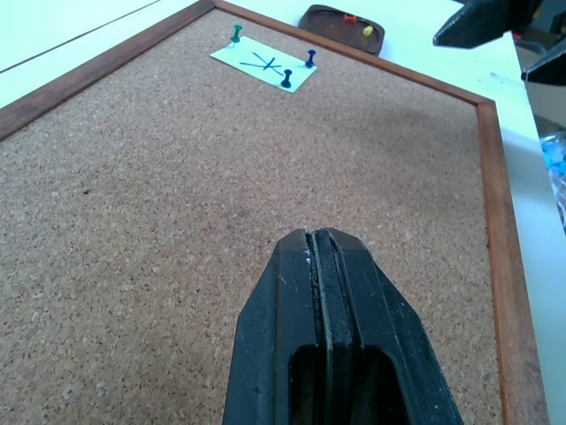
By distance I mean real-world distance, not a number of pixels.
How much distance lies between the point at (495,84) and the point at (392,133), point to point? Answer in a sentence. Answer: The Euclidean distance from the point at (495,84) to the point at (392,133) measures 8.7in.
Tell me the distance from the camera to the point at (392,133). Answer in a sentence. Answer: The depth at the point at (392,133) is 10.0in.
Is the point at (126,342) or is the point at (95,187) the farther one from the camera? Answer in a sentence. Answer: Of the point at (126,342) and the point at (95,187), the more distant from the viewpoint is the point at (95,187).
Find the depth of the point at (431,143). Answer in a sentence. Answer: From the look of it, the point at (431,143) is 10.1in from the camera.
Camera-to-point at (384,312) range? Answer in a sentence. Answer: The distance from the camera to the point at (384,312) is 2.4in.
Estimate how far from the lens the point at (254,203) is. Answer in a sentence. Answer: From the look of it, the point at (254,203) is 7.3in from the camera.
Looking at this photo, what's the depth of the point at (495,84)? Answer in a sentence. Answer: In this image, the depth of the point at (495,84) is roughly 15.1in.
